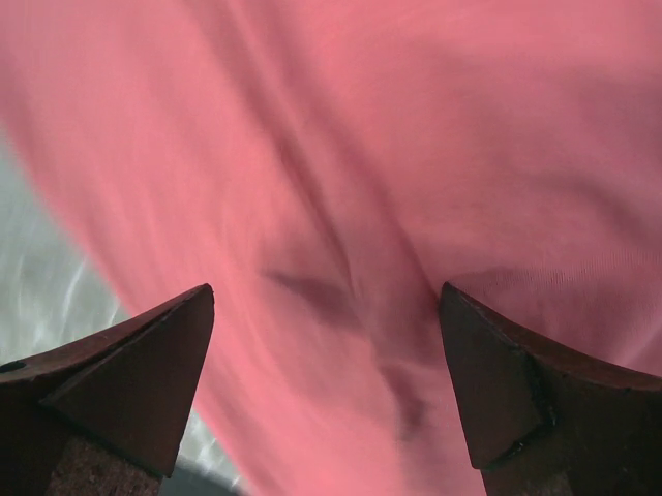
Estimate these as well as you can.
Prompt: What's the distance from my viewpoint to the point at (429,403)?
[A] 6.8 inches
[B] 13.2 inches
Response: A

Prompt: distance camera the point at (79,188)
[A] 15.6 inches
[B] 31.9 inches
[C] 7.6 inches
Response: C

Prompt: How far is the point at (429,403) from the point at (79,188)?
[A] 17.0 inches
[B] 11.3 inches
[C] 5.0 inches
[D] 7.5 inches
Response: D

Prompt: What's the as-the-crow-flies distance from the point at (312,478) to the point at (25,40)?
[A] 9.8 inches
[B] 4.7 inches
Response: A

